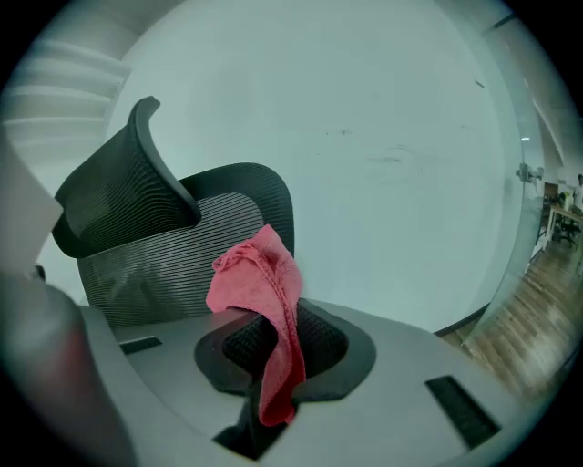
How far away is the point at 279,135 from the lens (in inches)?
12.48

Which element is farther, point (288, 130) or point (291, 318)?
point (288, 130)

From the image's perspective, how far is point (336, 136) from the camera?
0.301m

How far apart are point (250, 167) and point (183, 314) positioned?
0.232 metres

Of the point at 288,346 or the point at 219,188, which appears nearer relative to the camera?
the point at 288,346

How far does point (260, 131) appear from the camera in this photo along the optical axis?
31.8 cm

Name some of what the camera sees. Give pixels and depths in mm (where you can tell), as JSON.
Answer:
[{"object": "red cloth", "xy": [260, 283], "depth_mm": 99}, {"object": "glass partition", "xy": [534, 227]}]

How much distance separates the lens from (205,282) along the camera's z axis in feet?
0.527

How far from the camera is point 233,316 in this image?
7.1 cm

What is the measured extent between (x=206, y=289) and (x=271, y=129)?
384 mm

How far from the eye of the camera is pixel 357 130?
0.947 ft

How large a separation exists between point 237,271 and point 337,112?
0.415 metres

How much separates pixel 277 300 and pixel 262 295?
11mm

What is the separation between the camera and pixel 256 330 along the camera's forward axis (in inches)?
2.85

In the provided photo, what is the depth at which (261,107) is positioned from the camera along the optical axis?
0.296 metres

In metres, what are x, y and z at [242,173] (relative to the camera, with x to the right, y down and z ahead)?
(-0.062, -0.073, 0.162)

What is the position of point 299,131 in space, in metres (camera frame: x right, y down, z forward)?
(0.020, -0.256, 0.309)

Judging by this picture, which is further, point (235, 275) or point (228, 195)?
point (228, 195)
